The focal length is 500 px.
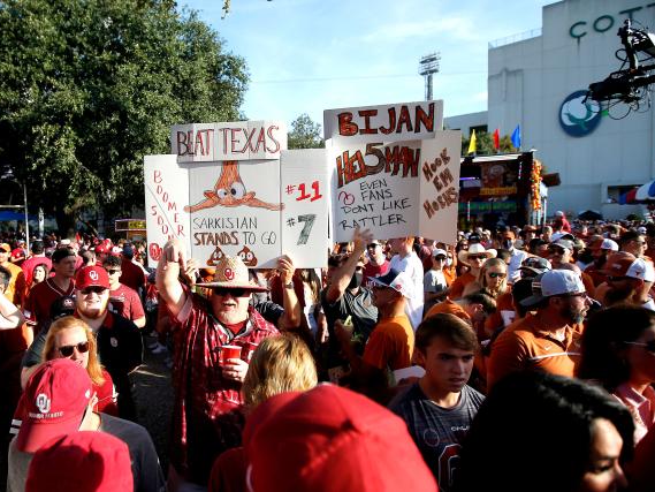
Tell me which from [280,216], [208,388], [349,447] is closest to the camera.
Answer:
[349,447]

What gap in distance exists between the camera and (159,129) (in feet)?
53.4

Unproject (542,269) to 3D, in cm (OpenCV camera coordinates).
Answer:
(212, 23, 504)

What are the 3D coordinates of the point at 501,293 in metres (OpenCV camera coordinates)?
(1.64, 0.45, 4.82)

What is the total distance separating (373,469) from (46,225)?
4223 cm

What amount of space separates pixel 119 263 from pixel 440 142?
3.53 metres

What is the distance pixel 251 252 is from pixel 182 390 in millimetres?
1292

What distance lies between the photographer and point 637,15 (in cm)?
4715

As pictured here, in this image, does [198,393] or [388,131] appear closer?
[198,393]

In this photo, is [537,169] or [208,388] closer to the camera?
[208,388]

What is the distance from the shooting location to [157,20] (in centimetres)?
1700

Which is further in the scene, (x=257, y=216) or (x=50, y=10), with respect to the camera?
(x=50, y=10)

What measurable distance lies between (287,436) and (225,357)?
5.48 feet

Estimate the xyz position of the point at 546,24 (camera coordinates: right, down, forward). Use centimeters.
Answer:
(2201, -2227, 5153)

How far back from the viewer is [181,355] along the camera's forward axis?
2.72 m

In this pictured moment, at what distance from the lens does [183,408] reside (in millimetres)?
2657

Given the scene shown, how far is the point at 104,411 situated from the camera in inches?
108

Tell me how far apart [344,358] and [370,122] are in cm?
194

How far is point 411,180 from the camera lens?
13.0 feet

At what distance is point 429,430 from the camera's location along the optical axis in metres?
2.18

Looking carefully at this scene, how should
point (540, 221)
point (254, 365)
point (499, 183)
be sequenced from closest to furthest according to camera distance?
point (254, 365), point (499, 183), point (540, 221)

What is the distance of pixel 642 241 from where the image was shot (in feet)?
20.2

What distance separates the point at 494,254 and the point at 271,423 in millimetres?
5935
